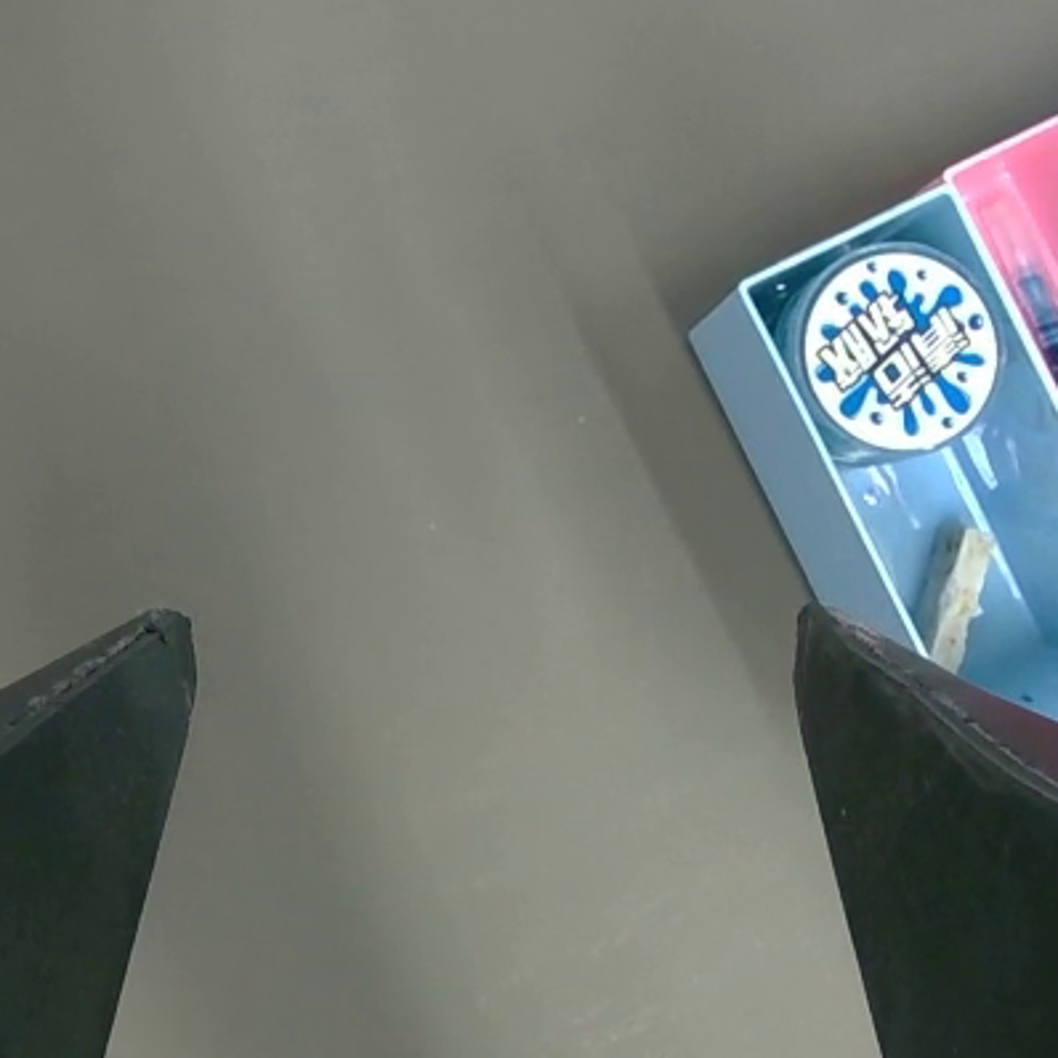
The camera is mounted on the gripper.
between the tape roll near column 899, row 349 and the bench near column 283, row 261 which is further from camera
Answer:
The bench.
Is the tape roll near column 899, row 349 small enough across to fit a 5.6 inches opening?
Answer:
Yes.
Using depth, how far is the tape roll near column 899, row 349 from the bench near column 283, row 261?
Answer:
Roughly 20.5 centimeters.
